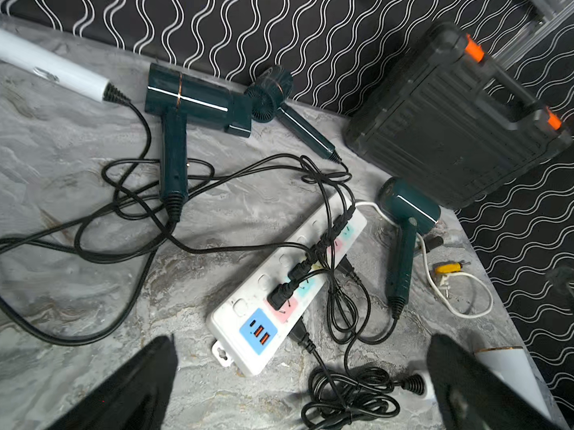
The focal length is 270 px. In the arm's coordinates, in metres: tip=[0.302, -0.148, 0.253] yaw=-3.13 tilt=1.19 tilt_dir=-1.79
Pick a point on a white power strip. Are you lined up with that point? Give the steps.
White power strip: pixel (249, 328)
Where the gripper would land if lowered straight down: (179, 397)
Offset right in the image ≈ 0.052 m
Offset up in the image ≈ 0.058 m
Image right, in the arm's axes = (cos(yaw), sin(yaw)) = (cos(-3.13), sin(-3.13)) = (-1.000, -0.012)
Image up, in the arm's axes = (-sin(yaw), cos(yaw)) = (0.012, -1.000)
Move = offset right × image right + offset up × image up = 0.052 × (-1.000, -0.012) + 0.058 × (0.012, -1.000) = (-0.051, -0.059) m
Goal = tip + move = (0.302, -0.148) + (-0.051, -0.059) = (0.251, -0.207) m
Distance to move = √((-0.051)² + (-0.059)²) = 0.078 m
Lined up (within 0.02 m)? 0.078 ≥ 0.02, so no
